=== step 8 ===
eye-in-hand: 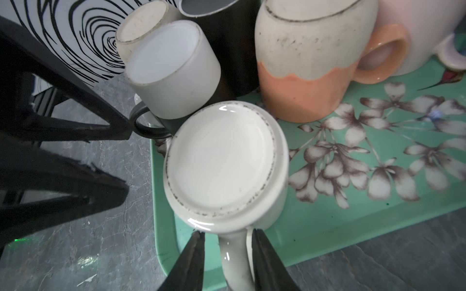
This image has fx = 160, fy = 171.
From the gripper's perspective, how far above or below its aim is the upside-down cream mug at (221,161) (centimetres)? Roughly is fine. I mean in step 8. up: 4 cm
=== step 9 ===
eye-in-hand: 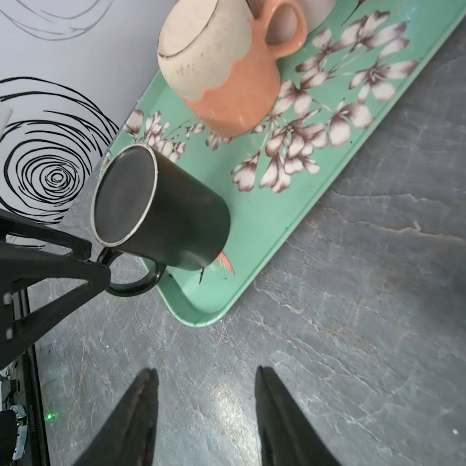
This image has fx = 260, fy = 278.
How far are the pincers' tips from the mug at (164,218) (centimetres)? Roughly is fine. 11 cm
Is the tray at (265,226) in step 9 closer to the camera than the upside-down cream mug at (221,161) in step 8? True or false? false
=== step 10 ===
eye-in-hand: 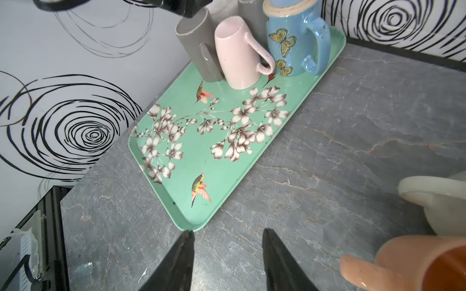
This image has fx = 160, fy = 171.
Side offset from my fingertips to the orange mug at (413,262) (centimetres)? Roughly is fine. right: 15 cm
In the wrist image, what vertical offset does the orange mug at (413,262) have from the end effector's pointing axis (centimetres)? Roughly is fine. down: 5 cm
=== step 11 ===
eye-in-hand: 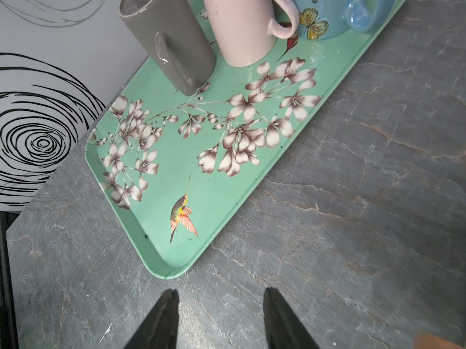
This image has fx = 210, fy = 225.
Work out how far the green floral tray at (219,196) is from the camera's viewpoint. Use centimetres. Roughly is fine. 24 cm
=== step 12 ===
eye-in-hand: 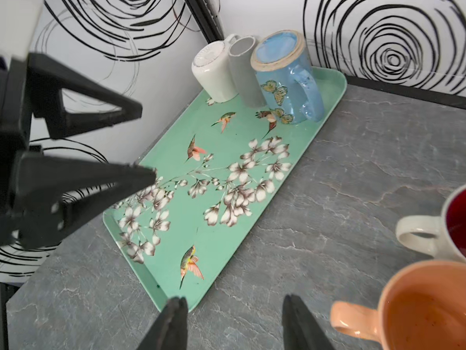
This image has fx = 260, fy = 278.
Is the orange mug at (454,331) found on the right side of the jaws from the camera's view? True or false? true
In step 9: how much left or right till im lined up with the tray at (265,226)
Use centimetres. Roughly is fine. right: 5 cm
